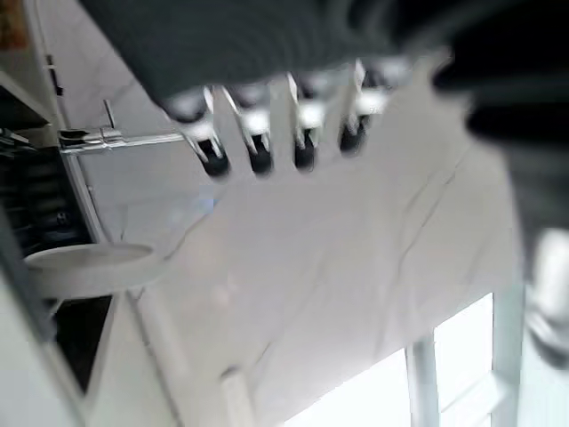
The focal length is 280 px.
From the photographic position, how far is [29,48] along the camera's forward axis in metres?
0.444

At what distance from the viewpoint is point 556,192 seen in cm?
6.8

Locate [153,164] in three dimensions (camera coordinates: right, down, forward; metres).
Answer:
(-0.320, -0.152, 0.651)

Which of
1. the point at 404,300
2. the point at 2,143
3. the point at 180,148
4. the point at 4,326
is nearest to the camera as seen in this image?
the point at 4,326

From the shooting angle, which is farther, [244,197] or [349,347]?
[349,347]

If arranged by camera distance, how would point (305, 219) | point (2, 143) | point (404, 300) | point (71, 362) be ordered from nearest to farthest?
point (71, 362) < point (2, 143) < point (305, 219) < point (404, 300)

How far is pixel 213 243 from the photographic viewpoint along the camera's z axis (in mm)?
745

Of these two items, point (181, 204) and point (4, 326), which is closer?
point (4, 326)

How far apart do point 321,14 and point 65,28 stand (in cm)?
74.6

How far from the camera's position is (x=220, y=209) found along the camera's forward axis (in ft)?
2.413

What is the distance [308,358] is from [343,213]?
0.498 m

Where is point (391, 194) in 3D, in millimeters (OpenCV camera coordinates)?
(332, -116, 927)

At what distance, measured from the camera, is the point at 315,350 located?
93.6 cm

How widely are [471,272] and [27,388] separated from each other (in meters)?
1.304

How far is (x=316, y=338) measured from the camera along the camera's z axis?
92.8 centimetres

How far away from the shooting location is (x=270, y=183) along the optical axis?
0.776m

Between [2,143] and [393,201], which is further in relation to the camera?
[393,201]

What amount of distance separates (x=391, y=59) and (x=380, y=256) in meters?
0.942

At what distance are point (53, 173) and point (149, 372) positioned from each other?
501mm

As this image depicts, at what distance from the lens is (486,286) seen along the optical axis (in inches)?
46.06

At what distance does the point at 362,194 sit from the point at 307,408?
0.756m

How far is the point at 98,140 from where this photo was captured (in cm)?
50.3

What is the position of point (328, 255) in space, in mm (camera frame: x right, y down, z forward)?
(118, 84, 888)
